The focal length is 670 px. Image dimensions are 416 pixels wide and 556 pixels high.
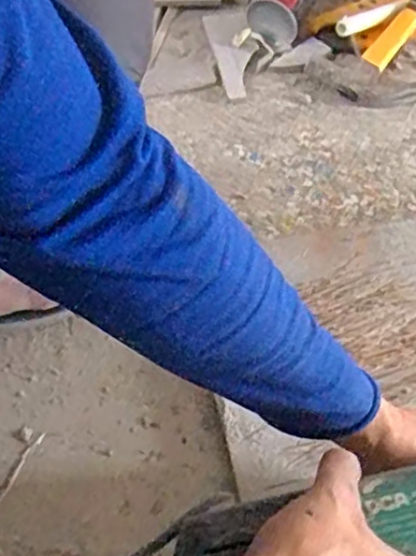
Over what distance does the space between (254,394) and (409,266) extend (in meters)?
0.322

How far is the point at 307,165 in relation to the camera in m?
0.748

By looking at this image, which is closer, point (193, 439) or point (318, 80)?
point (193, 439)

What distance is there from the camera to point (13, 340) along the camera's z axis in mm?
643

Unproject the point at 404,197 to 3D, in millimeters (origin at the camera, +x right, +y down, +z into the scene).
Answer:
(215, -87, 723)

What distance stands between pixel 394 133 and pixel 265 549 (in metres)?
0.565

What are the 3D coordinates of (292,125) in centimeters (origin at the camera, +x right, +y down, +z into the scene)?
(9.8, -17.7, 77.8)

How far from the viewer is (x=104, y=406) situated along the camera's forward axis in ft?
2.001

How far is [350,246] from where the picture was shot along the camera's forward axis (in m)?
0.665

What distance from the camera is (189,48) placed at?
0.840 metres

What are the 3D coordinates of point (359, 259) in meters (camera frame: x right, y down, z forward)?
(0.150, -0.018, 0.657)

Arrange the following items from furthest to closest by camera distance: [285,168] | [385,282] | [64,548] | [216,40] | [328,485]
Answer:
[216,40] → [285,168] → [385,282] → [64,548] → [328,485]

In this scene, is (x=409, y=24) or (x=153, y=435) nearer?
(x=153, y=435)

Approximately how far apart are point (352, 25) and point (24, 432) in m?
0.601

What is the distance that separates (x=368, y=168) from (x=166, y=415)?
0.355 m

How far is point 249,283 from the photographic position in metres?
0.358

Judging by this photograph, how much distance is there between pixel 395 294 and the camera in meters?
0.634

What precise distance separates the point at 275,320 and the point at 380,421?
107mm

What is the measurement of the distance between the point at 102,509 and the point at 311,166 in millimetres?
418

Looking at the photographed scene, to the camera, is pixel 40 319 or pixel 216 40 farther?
pixel 216 40

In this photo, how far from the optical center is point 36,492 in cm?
57.6

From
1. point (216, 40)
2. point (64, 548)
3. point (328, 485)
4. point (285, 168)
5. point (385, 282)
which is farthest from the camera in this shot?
point (216, 40)

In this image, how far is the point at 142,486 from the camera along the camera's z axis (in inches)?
22.56
